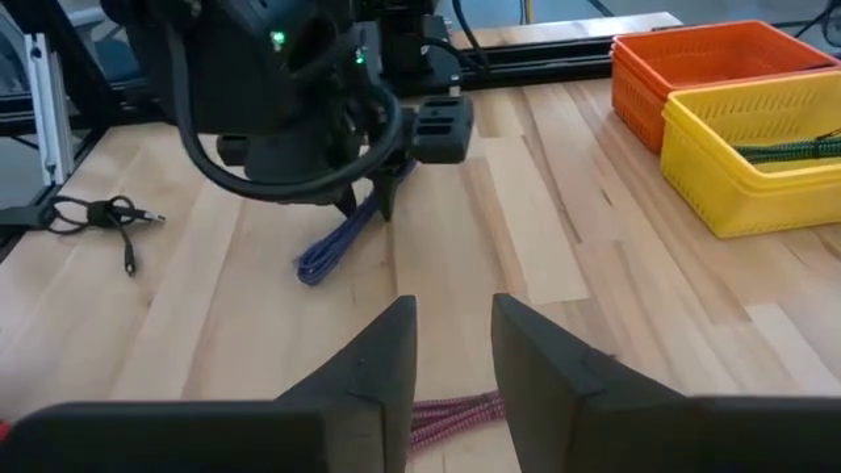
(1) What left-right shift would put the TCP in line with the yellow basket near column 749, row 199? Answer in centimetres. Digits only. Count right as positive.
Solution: 21.1
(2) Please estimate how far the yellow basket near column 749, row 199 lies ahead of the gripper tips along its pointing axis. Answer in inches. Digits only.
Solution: 7.0
